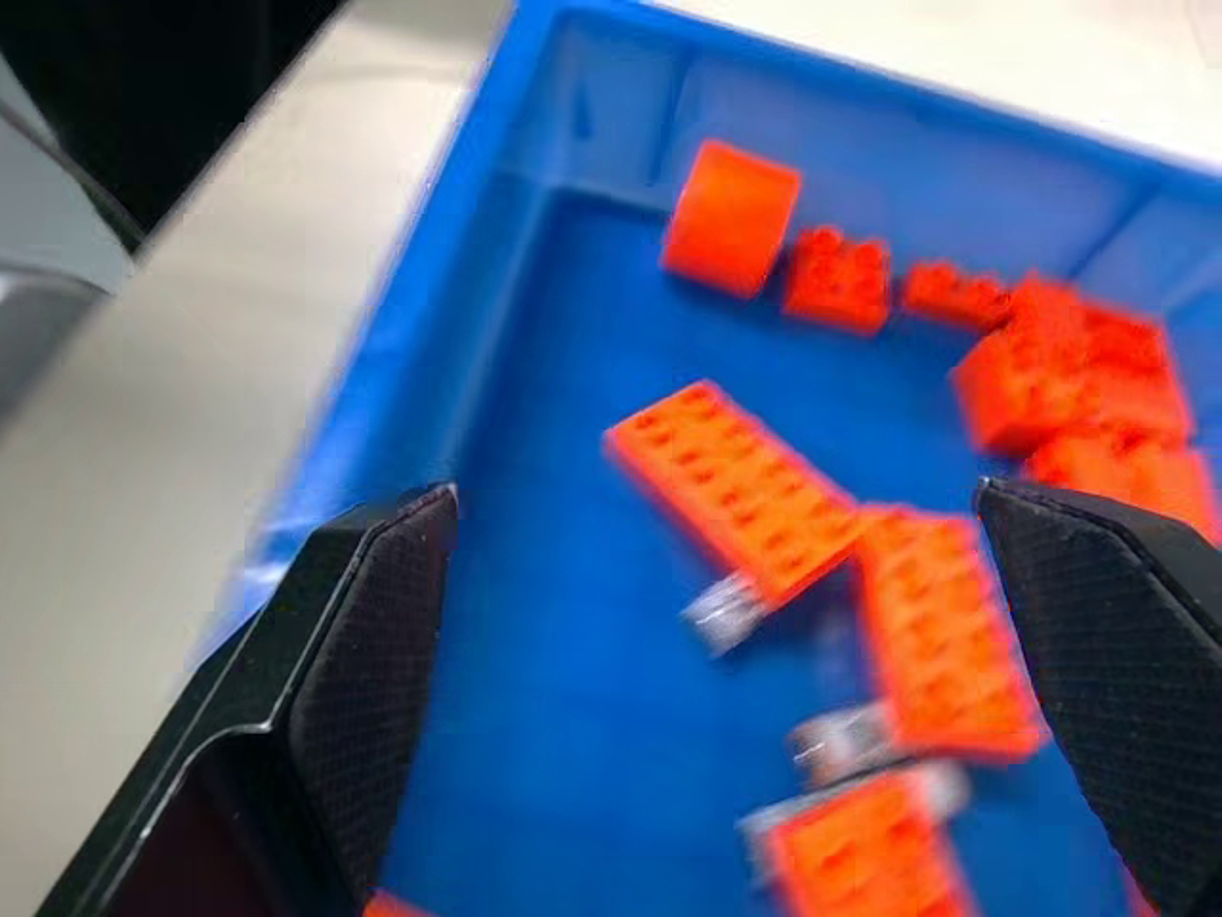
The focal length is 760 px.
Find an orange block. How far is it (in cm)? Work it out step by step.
Pixel: (722, 239)
Edge pixels: (707, 284), (754, 157)
Size in the image = √((754 − 707)² + (284 − 157)²) = 135 px
Actual size ≈ 4.0 cm
Depth = focal length × actual size ÷ size in the image = 760 × 4.0 ÷ 135 = 22.5 cm
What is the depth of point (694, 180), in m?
0.23
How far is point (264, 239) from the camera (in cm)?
23.3
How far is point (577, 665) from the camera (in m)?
0.17
